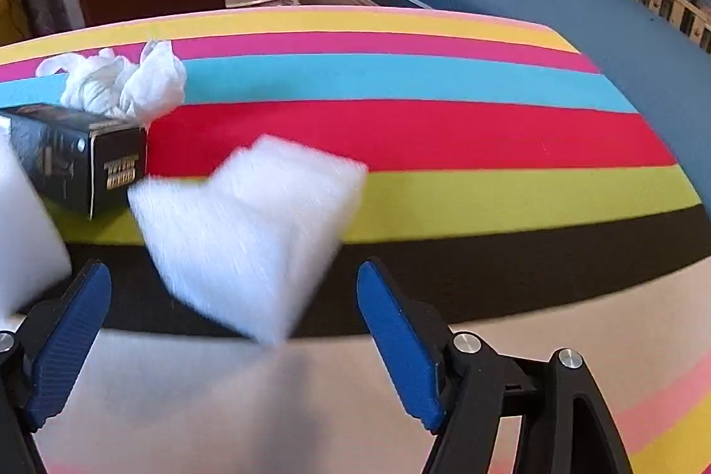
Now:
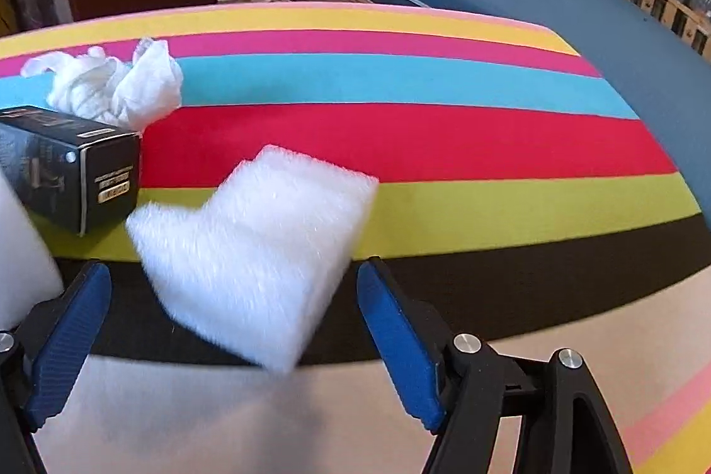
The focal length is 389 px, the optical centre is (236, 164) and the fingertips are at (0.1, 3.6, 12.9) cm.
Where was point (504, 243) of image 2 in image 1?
[498, 229]
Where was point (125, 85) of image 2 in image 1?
[133, 82]
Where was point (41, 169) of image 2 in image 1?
[53, 157]
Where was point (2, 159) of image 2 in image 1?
[18, 149]
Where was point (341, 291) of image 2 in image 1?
[333, 271]
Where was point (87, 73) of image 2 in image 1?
[97, 71]
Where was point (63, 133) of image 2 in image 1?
[74, 123]
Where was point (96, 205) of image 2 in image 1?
[104, 191]
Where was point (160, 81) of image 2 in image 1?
[165, 78]
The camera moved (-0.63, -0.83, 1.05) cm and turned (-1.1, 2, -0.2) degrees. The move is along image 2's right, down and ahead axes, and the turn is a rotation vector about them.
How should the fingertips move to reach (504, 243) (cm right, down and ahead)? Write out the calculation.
Match in image 1: (498, 229)
Lens distortion: too large to triangulate
Depth ≈ 14.5 cm
Right of the camera ≈ 12.4 cm
Down from the camera ≈ 3.6 cm
From the fingertips = (right, down, depth) − fingertips = (12.4, 3.6, 14.5) − (0.1, 3.6, 12.9) = (12.3, 0.0, 1.6) cm
Between the fingers? no
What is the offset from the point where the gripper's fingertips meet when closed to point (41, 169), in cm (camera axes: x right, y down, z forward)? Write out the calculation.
Match in image 1: (53, 157)
Lens distortion: significant, but it mostly cancels in the depth
With the camera's turn undone = (53, 157) rotated by (1.1, -2, 0.2) degrees = (36, 149)
Parallax in y = 149 − 169 = -20 px
Pixels from centre = 149 − 164 = -15 px
Depth = (focal length × move down − pixels from centre × move ahead) / parallax = (389 × (-0.83) − (-15) × 1.05) / (-20) = (-322.87 − (-15.75)) / (-20) = -307.12 / (-20) = 15.4 cm
Right of the camera ≈ -8.5 cm
Down from the camera ≈ 0.2 cm
From the fingertips = (right, down, depth) − fingertips = (-8.5, 0.2, 15.4) − (0.1, 3.6, 12.9) = (-8.6, -3.4, 2.5) cm
Between the fingers? no
